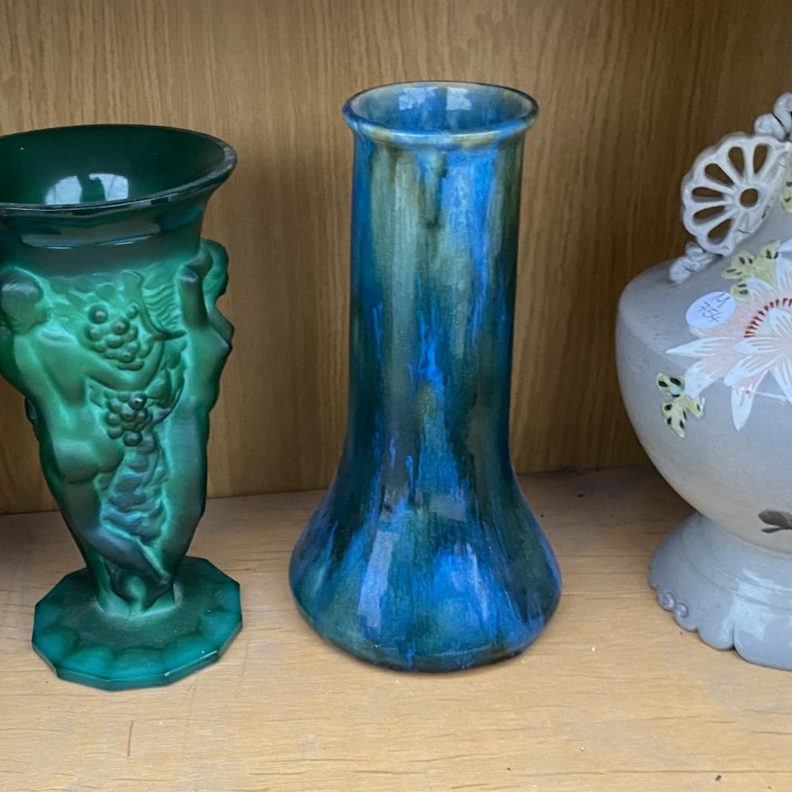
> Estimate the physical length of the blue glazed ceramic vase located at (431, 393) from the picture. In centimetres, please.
24 cm
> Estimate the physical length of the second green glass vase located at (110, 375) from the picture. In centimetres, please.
23 cm
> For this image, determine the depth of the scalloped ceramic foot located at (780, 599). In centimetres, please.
65 cm
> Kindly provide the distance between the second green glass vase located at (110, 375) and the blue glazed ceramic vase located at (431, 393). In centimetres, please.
13 cm
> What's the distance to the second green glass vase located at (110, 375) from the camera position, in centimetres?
60 cm
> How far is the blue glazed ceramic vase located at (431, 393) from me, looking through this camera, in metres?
0.62 m
